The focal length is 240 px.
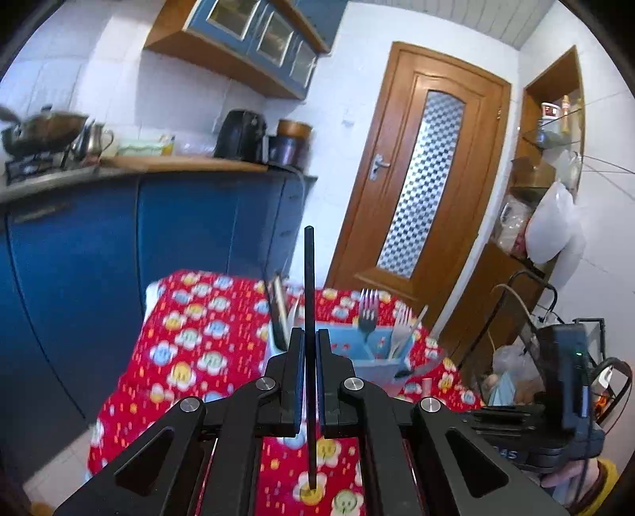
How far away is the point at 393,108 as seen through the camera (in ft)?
4.10

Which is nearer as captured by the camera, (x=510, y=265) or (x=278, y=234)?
(x=510, y=265)

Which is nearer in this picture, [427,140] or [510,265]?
[510,265]

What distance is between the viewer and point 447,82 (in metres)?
1.05

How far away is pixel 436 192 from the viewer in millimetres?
1349

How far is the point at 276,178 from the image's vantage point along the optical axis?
1146mm

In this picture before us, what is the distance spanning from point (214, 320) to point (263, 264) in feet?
3.42

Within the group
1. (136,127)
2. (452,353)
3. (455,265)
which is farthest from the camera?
(455,265)

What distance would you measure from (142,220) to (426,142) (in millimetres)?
1542

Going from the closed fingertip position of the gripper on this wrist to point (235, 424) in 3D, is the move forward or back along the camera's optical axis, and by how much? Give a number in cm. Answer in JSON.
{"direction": "back", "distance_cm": 7.4}

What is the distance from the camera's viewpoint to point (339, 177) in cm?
153.2

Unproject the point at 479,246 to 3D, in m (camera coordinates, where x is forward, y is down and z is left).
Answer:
(1.302, -0.162, -1.069)

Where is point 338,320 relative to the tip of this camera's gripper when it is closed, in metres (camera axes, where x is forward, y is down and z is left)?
(0.357, 0.063, -0.053)

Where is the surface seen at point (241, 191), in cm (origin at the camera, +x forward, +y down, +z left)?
(94.0, -33.0, 28.8)

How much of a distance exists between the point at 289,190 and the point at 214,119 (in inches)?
25.26

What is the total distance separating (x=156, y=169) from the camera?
498 millimetres

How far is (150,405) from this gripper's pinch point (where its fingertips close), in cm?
24.2

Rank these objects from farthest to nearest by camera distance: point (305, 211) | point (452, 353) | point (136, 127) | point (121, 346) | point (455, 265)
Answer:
1. point (305, 211)
2. point (455, 265)
3. point (452, 353)
4. point (136, 127)
5. point (121, 346)

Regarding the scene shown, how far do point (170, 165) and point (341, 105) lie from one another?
51.02 inches

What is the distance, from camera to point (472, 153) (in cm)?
116.5

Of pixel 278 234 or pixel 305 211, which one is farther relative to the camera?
pixel 305 211

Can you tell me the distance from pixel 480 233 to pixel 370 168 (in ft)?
2.73

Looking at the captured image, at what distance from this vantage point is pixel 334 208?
1.61 m

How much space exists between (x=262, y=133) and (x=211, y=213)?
603mm

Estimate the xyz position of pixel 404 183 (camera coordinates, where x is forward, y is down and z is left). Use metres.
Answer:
(1.401, -0.557, -0.580)

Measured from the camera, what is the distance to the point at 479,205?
1252mm

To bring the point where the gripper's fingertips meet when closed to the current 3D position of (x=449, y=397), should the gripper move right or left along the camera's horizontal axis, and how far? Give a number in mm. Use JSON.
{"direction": "right", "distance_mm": 240}
